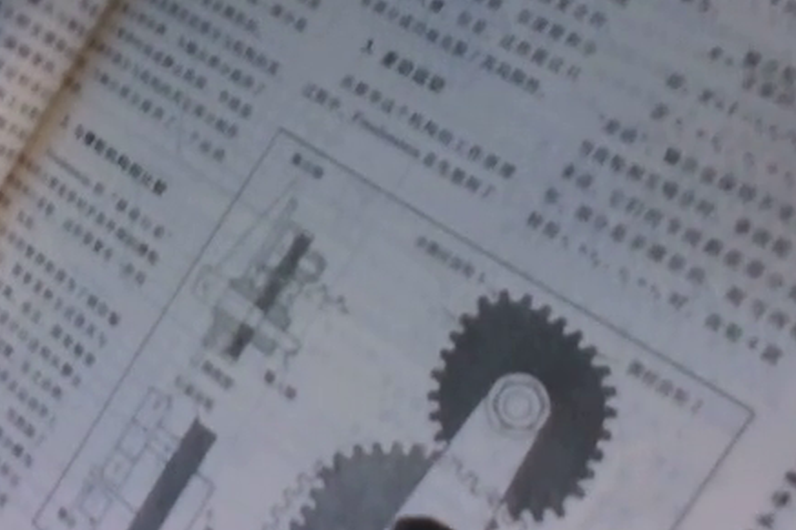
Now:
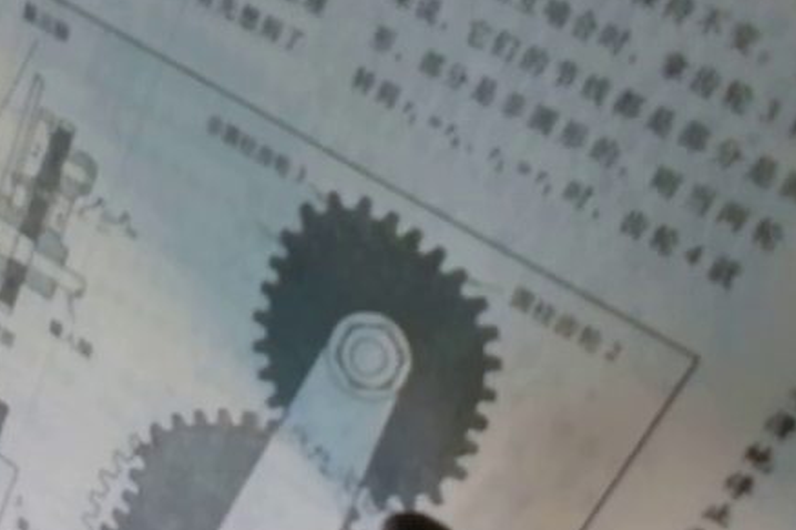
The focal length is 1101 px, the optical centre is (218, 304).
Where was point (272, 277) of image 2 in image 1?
[449, 346]
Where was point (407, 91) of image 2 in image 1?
[564, 229]
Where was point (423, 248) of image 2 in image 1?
[566, 331]
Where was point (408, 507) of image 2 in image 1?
[537, 518]
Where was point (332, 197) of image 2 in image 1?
[503, 293]
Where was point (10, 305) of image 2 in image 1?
[234, 357]
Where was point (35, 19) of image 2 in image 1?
[299, 163]
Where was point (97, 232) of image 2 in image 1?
[318, 309]
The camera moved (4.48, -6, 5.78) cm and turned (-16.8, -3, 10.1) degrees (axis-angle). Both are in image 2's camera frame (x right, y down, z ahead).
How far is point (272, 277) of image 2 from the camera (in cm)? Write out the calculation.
Same point in image 1: (449, 346)
Lens distortion: small
Corrected for the turn = (449, 346) rotated by (16.8, 3, -10.1) degrees = (495, -33)
Disparity in y = -33 - 277 = -310 px
Pixels from centre = -33 - 304 = -337 px
Depth = (focal length * move down - pixels from centre * move ahead) / disparity = (1101 * (-6) - (-337) * 5.78) / (-310) = (-6606 - (-1947.86)) / (-310) = -4658.14 / (-310) = 15.0 cm
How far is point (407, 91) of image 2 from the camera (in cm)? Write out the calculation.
Same point in image 1: (564, 229)
Lens distortion: small
Corrected for the turn = (564, 229) rotated by (16.8, 3, -10.1) degrees = (607, -188)
Disparity in y = -188 - 91 = -279 px
Pixels from centre = -188 - 304 = -492 px
Depth = (focal length * move down - pixels from centre * move ahead) / disparity = (1101 * (-6) - (-492) * 5.78) / (-279) = (-6606 - (-2843.76)) / (-279) = -3762.24 / (-279) = 13.5 cm
